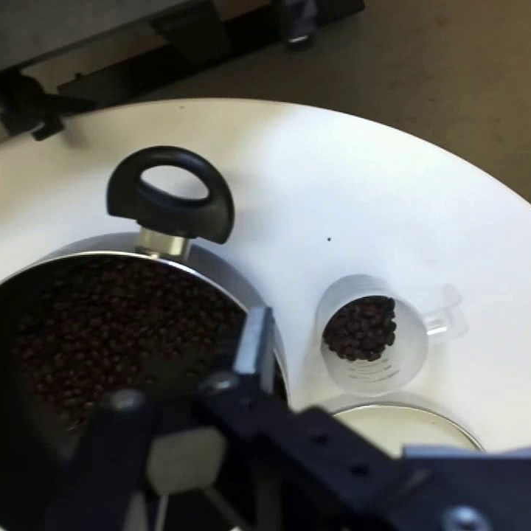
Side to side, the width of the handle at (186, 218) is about 80 millimeters.
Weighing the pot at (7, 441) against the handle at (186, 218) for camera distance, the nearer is the handle.
